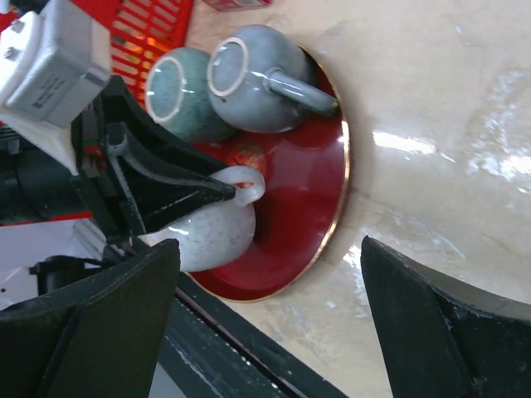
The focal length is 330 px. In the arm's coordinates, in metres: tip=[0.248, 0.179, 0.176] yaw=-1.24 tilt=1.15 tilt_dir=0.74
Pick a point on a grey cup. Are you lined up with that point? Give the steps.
Grey cup: pixel (260, 74)
Where the gripper would land, going straight down: (402, 243)
Gap right in the picture ≈ -0.076 m
Gap up in the picture ≈ 0.140 m
Picture right, in the arm's axes = (cos(yaw), sin(yaw)) = (cos(-1.24), sin(-1.24)) = (0.325, -0.946)
Picture up, in the arm's axes = (-sin(yaw), cos(yaw)) = (0.946, 0.325)
Move = gap right × picture right + gap up × picture up = -0.076 × (0.325, -0.946) + 0.140 × (0.946, 0.325) = (0.108, 0.117) m
Target = tip + move = (0.248, 0.179) + (0.108, 0.117) = (0.356, 0.296) m
Distance to move = √(0.108² + 0.117²) = 0.159 m
Lined up (within 0.02 m)? 0.159 ≥ 0.02, so no
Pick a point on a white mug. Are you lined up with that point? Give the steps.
White mug: pixel (214, 235)
Where the gripper would land, going straight down: (402, 243)
Gap right in the picture ≈ -0.125 m
Gap up in the picture ≈ 0.007 m
Picture right, in the arm's axes = (cos(yaw), sin(yaw)) = (cos(-1.24), sin(-1.24)) = (0.325, -0.946)
Picture up, in the arm's axes = (-sin(yaw), cos(yaw)) = (0.946, 0.325)
Move = gap right × picture right + gap up × picture up = -0.125 × (0.325, -0.946) + 0.007 × (0.946, 0.325) = (-0.034, 0.121) m
Target = tip + move = (0.248, 0.179) + (-0.034, 0.121) = (0.214, 0.300) m
Distance to move = √((-0.034)² + 0.121²) = 0.126 m
Lined up (within 0.02 m)? 0.126 ≥ 0.02, so no
